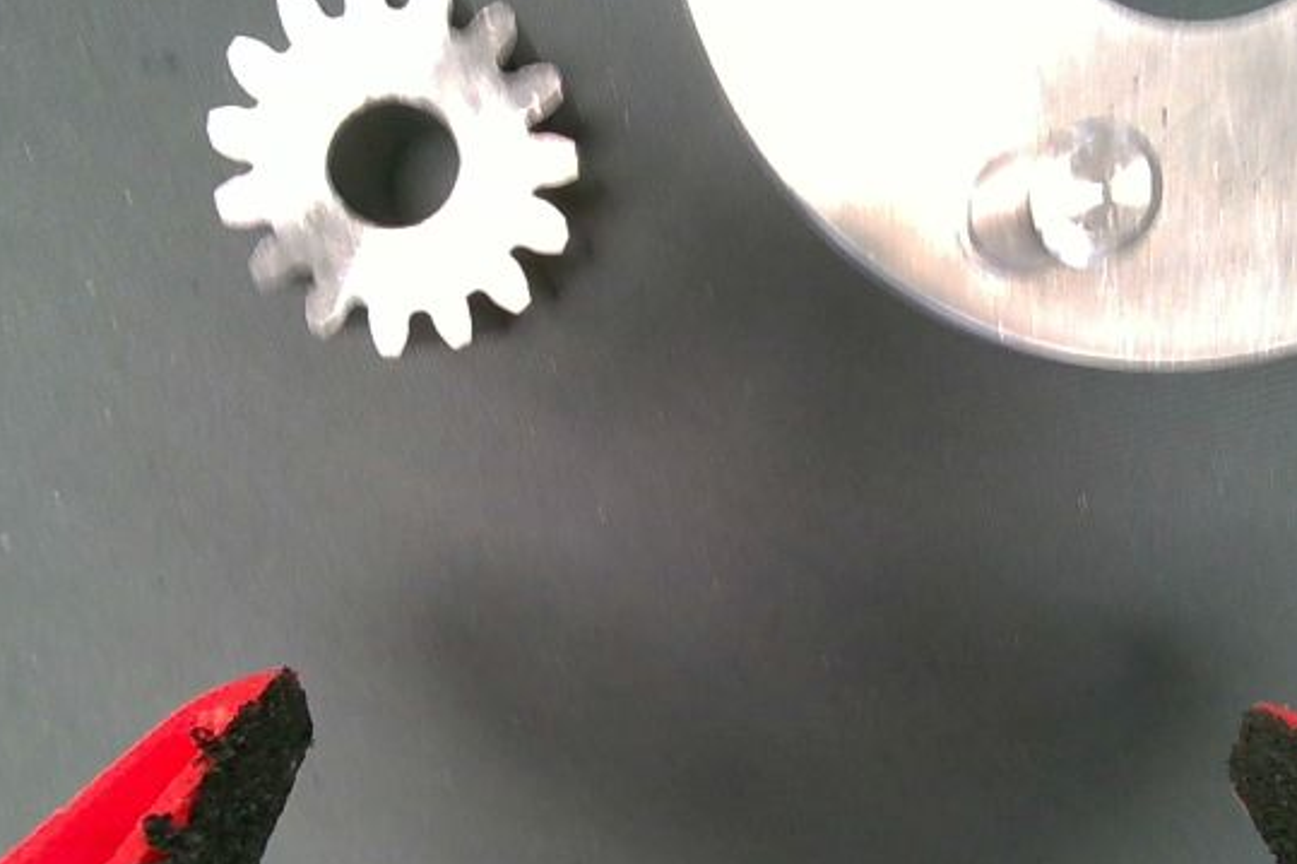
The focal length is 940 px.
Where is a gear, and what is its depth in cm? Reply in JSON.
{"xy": [369, 56], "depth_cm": 10.4}
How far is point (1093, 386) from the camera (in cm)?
13.2
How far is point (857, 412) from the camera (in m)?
0.132
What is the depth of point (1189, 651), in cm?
13.9
